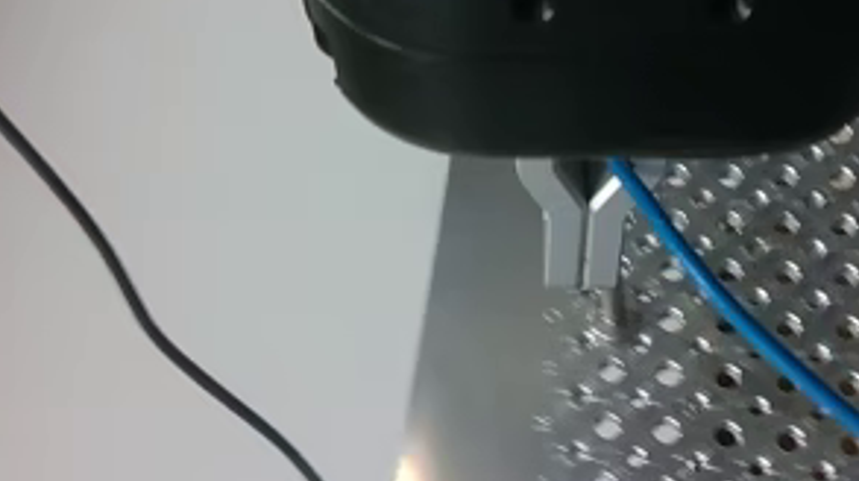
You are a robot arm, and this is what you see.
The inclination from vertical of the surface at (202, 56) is 90 deg.
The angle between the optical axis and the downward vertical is 30 deg.
